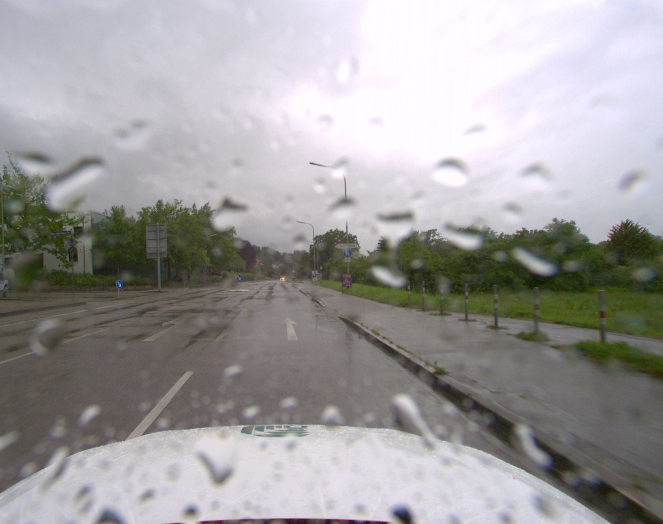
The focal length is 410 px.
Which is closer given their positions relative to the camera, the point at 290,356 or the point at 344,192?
the point at 290,356

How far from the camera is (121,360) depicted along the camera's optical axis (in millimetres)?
6809

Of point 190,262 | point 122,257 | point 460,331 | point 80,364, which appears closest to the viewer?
point 80,364

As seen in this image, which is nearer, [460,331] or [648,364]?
[648,364]

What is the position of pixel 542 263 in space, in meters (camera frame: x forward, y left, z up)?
(57.66, -26.25, -0.18)

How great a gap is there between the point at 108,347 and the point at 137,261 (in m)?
46.4

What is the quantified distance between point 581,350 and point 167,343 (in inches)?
299

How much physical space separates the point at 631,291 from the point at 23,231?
2708 inches

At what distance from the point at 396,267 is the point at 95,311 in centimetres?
4218

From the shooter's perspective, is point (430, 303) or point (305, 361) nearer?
point (305, 361)

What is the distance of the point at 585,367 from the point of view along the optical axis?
5978 mm

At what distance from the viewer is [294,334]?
32.9 ft

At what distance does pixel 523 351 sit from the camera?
7.01 meters

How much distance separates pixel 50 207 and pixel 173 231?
1594 cm

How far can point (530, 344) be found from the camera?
7.49 meters

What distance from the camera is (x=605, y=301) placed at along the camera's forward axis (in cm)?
687

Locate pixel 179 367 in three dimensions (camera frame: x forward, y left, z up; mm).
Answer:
(6482, 2567, -1734)

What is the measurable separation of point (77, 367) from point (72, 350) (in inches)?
67.8

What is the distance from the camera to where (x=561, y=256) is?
5560 cm

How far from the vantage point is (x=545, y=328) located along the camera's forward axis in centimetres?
951

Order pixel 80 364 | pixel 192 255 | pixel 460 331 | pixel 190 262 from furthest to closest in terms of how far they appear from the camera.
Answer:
pixel 192 255, pixel 190 262, pixel 460 331, pixel 80 364

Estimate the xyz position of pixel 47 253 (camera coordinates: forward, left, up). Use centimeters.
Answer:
(4043, 3110, 97)

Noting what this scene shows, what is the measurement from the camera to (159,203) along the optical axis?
168 feet
